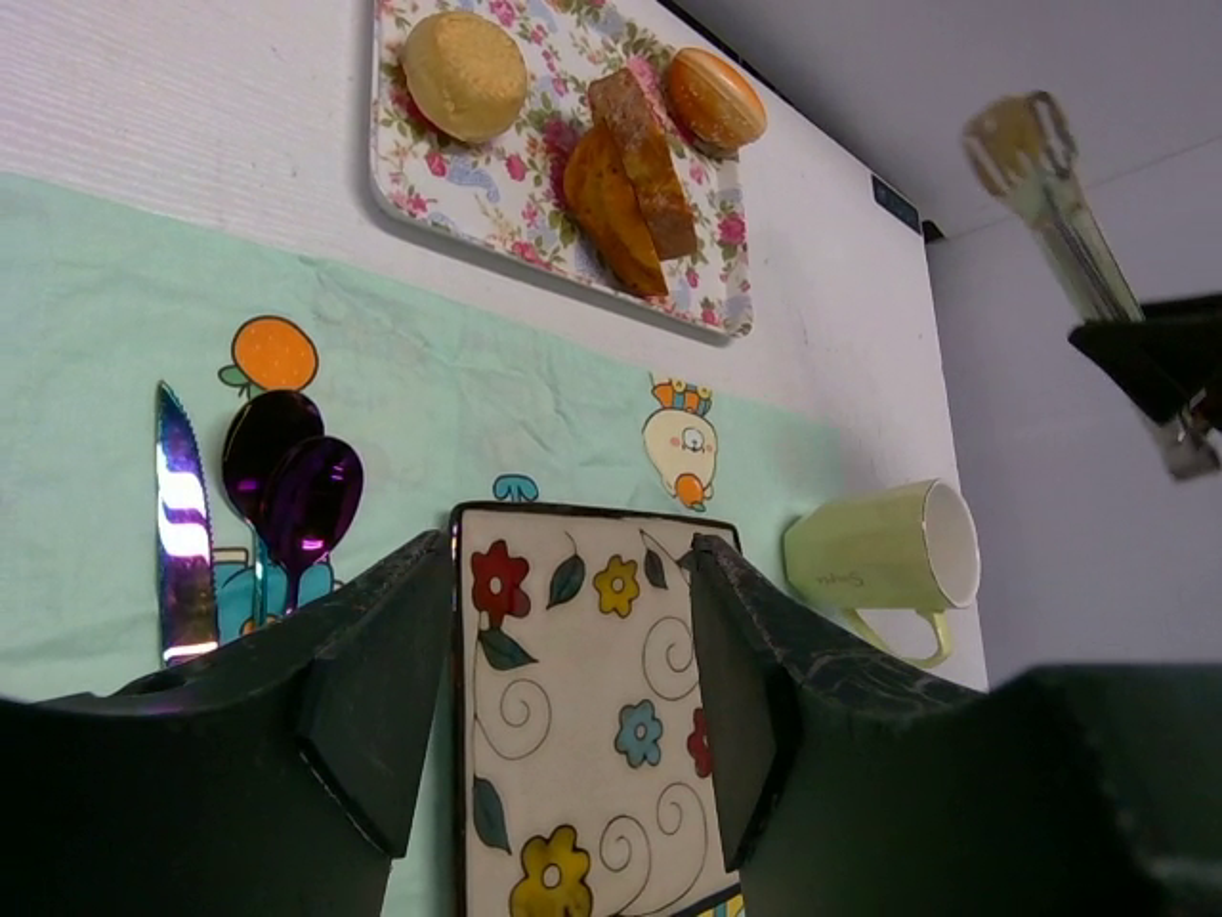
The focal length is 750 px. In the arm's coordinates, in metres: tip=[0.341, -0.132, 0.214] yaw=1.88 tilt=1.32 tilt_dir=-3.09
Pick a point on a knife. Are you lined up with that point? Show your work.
Knife: at (184, 526)
Spot straight below the gripper: (229, 627)
Offset right in the image ≈ -0.023 m
Offset up in the image ≈ 0.036 m
Image right, in the arm's axes = (cos(yaw), sin(yaw)) = (cos(1.88), sin(1.88)) = (-0.304, 0.953)
Image up, in the arm's axes = (-sin(yaw), cos(yaw)) = (-0.953, -0.304)
Move = offset right · image right + offset up · image up = -0.023 · (-0.304, 0.953) + 0.036 · (-0.953, -0.304) = (-0.027, -0.033) m
New position = tip + move = (0.341, -0.132) + (-0.027, -0.033) = (0.314, -0.165) m
Length of the move = √((-0.027)² + (-0.033)²) = 0.043 m
Lined up (within 0.02 m)? 0.043 ≥ 0.02, so no
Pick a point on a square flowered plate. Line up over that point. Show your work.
Square flowered plate: at (587, 812)
Spot straight below the gripper: (229, 627)
Offset right in the image ≈ 0.178 m
Offset up in the image ≈ -0.077 m
Image right, in the arm's axes = (cos(yaw), sin(yaw)) = (cos(1.88), sin(1.88)) = (-0.304, 0.953)
Image up, in the arm's axes = (-sin(yaw), cos(yaw)) = (-0.953, -0.304)
Move = offset right · image right + offset up · image up = 0.178 · (-0.304, 0.953) + (-0.077) · (-0.953, -0.304) = (0.019, 0.193) m
New position = tip + move = (0.341, -0.132) + (0.019, 0.193) = (0.360, 0.061) m
Length of the move = √(0.019² + 0.193²) = 0.194 m
Lined up already (within 0.02 m)? 0.194 ≥ 0.02, so no
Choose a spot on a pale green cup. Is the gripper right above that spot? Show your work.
Pale green cup: at (884, 549)
Spot straight below the gripper: (229, 627)
Offset right in the image ≈ 0.350 m
Offset up in the image ≈ 0.069 m
Image right, in the arm's axes = (cos(yaw), sin(yaw)) = (cos(1.88), sin(1.88)) = (-0.304, 0.953)
Image up, in the arm's axes = (-sin(yaw), cos(yaw)) = (-0.953, -0.304)
Move = offset right · image right + offset up · image up = 0.350 · (-0.304, 0.953) + 0.069 · (-0.953, -0.304) = (-0.172, 0.313) m
New position = tip + move = (0.341, -0.132) + (-0.172, 0.313) = (0.169, 0.181) m
Length of the move = √((-0.172)² + 0.313²) = 0.357 m
Lined up (within 0.02 m)? 0.357 ≥ 0.02, so no
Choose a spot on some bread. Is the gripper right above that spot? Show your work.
Bread: at (621, 106)
Spot straight below the gripper: (229, 627)
Offset right in the image ≈ 0.133 m
Offset up in the image ≈ 0.283 m
Image right, in the arm's axes = (cos(yaw), sin(yaw)) = (cos(1.88), sin(1.88)) = (-0.304, 0.953)
Image up, in the arm's axes = (-sin(yaw), cos(yaw)) = (-0.953, -0.304)
Move = offset right · image right + offset up · image up = 0.133 · (-0.304, 0.953) + 0.283 · (-0.953, -0.304) = (-0.310, 0.041) m
New position = tip + move = (0.341, -0.132) + (-0.310, 0.041) = (0.031, -0.091) m
Length of the move = √((-0.310)² + 0.041²) = 0.313 m
Lined up (within 0.02 m)? 0.313 ≥ 0.02, so no
